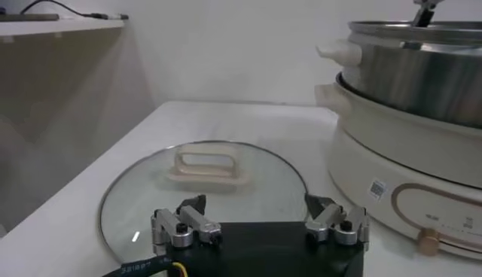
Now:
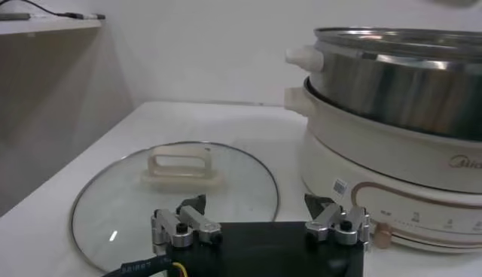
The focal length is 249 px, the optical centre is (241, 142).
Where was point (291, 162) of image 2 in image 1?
[318, 162]
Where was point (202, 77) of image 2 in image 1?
[224, 76]
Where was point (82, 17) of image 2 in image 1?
[106, 17]
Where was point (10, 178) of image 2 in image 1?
[38, 175]
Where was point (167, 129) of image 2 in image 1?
[190, 127]
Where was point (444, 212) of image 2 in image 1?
out of view
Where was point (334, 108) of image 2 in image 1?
[373, 103]
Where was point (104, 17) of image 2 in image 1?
[127, 17]
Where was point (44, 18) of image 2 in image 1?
[70, 19]
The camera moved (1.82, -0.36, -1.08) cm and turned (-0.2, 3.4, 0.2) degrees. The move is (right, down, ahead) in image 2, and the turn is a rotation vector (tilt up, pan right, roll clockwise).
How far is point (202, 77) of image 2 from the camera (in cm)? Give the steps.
Match in image 1: (224, 76)
Lens distortion: small
Without the rotation = (224, 76) rotated by (0.2, -3.4, -0.2) degrees = (209, 75)
Disparity in x = 209 - 202 = 7 px, too small to triangulate
Depth by eye ≈ 67.8 cm
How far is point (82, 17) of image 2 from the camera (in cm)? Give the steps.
Match in image 1: (106, 17)
Lens distortion: small
Without the rotation = (106, 17) rotated by (0.2, -3.4, -0.2) degrees = (85, 12)
Disparity in y = 12 - 17 = -5 px, too small to triangulate
Depth by eye ≈ 56.7 cm
